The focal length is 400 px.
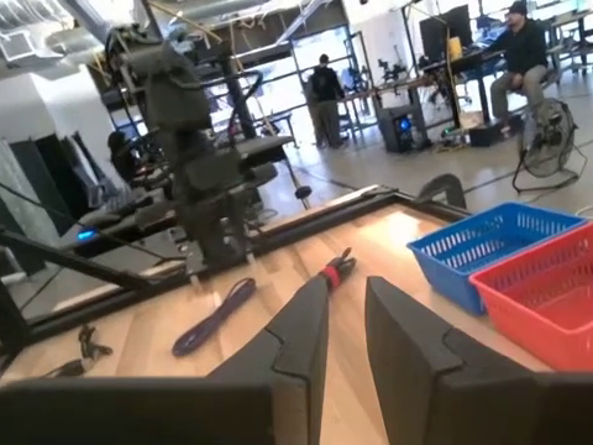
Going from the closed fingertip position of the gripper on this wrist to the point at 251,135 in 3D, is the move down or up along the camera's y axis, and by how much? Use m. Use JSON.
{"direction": "up", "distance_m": 0.386}

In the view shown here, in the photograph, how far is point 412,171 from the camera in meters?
4.215

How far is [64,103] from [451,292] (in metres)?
5.703

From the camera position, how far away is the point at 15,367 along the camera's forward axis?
0.621 m

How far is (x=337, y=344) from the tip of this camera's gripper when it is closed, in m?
0.336

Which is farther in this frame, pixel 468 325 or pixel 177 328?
pixel 177 328

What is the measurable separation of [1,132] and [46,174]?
66.4cm

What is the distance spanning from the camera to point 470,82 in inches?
176.43

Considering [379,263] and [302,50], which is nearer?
[379,263]

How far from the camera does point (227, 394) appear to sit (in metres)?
0.035

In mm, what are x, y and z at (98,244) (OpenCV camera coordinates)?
(-552, 61, 1135)

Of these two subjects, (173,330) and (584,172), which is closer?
(173,330)

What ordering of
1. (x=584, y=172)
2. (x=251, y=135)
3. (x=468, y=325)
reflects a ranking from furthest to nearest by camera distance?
(x=584, y=172) → (x=251, y=135) → (x=468, y=325)

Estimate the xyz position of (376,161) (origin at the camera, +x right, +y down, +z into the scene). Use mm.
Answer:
(1016, -773, 5059)

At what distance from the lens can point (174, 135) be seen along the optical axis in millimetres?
464

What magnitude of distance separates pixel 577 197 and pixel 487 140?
187.4 cm

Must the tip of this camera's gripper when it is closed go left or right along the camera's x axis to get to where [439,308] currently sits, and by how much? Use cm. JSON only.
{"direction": "right", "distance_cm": 14.1}

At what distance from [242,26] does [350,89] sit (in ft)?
5.149

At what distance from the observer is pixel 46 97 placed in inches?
195.38

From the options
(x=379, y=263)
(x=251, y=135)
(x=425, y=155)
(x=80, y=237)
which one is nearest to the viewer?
(x=379, y=263)

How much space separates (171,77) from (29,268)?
531.3cm

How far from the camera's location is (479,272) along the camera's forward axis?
0.358 metres

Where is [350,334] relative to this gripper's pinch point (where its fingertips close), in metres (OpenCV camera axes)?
(0.045, 0.102, 0.326)

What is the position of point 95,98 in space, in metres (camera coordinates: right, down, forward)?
(-2.498, -1.549, 5.076)

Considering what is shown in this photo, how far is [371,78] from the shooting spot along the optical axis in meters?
4.934

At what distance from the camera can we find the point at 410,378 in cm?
7.0

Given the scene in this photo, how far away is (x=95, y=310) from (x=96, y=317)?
0.011 metres
